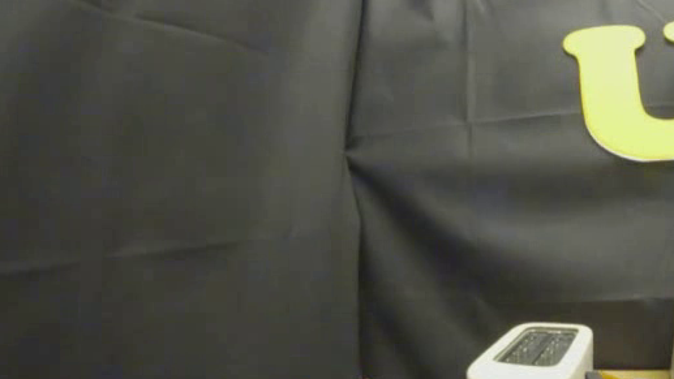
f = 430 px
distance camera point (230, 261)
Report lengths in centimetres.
Somewhere near 69.3 cm.
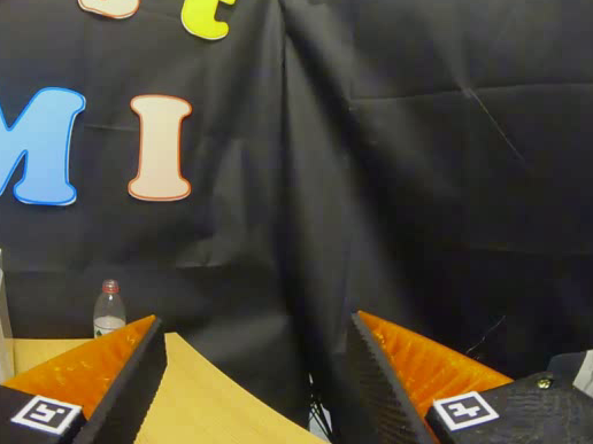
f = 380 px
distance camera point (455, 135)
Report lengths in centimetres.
Somewhere near 71.3 cm.
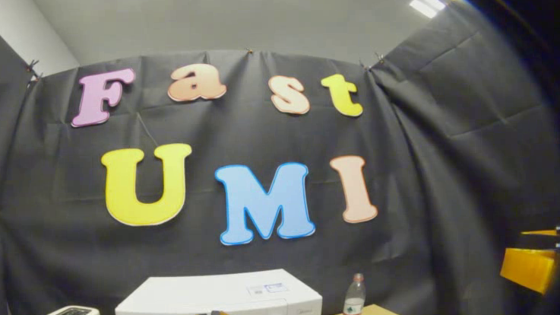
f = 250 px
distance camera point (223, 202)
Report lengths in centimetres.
Somewhere near 83.8 cm.
